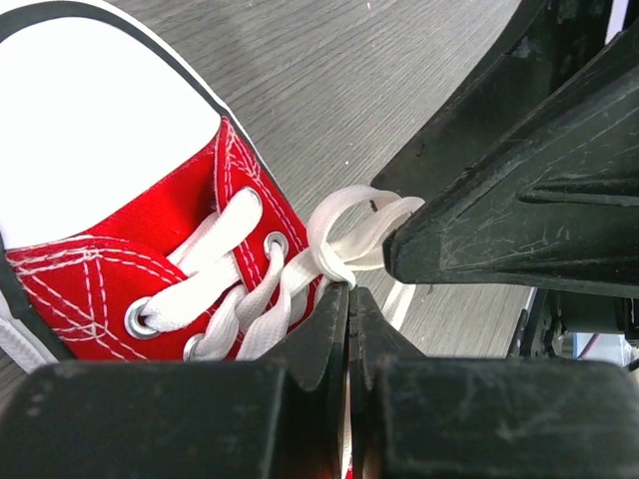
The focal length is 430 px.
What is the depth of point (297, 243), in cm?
14.1
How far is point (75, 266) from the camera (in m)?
0.09
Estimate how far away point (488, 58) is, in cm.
13.3
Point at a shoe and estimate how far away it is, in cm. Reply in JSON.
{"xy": [126, 249], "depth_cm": 9.7}
